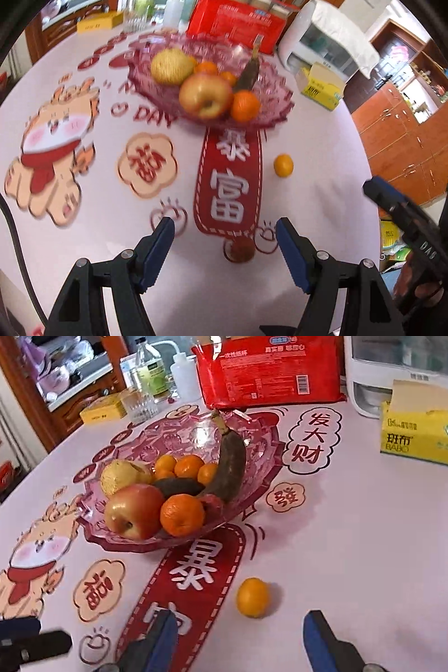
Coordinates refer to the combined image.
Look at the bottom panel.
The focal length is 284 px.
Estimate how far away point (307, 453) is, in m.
0.411
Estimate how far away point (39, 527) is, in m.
0.451
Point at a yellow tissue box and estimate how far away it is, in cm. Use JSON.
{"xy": [422, 437], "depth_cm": 32.4}
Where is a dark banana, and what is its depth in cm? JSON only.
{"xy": [230, 464], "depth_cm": 33.6}
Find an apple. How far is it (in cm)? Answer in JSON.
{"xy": [133, 510], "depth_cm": 27.0}
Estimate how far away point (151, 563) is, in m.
0.334
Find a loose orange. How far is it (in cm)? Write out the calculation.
Pixel: (252, 597)
Edges: (253, 577), (253, 616)
Size in pixels = 616 − 577 = 39 px
Actual size ≈ 3.6 cm
Depth = focal length × actual size ÷ size in pixels = 284 × 3.6 ÷ 39 = 26.2 cm
